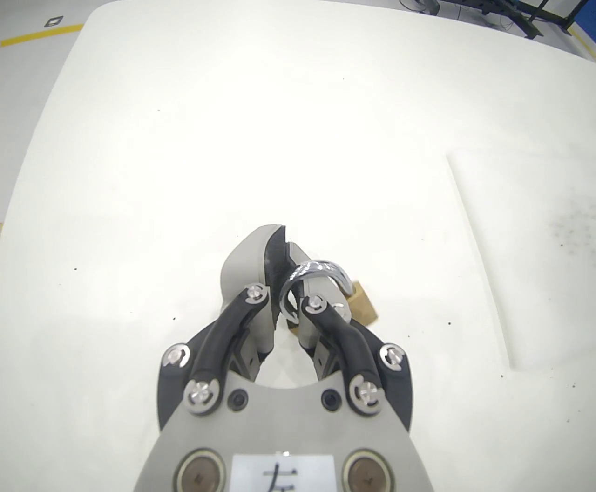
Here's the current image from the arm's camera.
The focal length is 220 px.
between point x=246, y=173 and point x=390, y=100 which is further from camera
Point x=390, y=100, it's more distant.
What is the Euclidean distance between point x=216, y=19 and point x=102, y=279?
The distance is about 32.2 cm.
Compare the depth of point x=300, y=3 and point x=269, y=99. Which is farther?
Farther: point x=300, y=3
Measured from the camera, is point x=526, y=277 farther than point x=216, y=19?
No
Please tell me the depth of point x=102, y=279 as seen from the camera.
16.4 cm or so.
